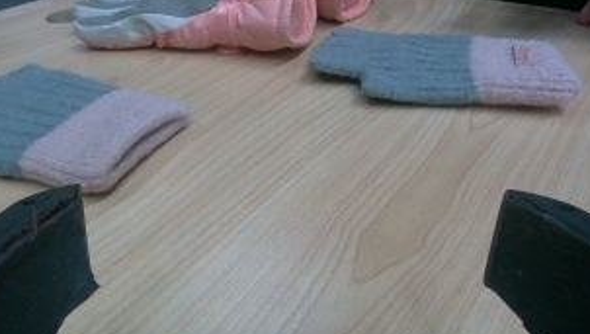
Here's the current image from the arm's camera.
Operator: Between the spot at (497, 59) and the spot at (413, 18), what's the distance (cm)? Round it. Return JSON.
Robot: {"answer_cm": 13}
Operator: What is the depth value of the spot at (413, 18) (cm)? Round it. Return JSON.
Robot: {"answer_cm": 39}
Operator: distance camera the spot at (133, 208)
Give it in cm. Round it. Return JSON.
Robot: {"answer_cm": 19}
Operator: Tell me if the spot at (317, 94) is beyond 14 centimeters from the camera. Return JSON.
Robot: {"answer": true}
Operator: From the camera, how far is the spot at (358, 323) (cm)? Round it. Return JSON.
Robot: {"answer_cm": 14}
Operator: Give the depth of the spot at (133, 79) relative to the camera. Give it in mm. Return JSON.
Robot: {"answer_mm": 294}
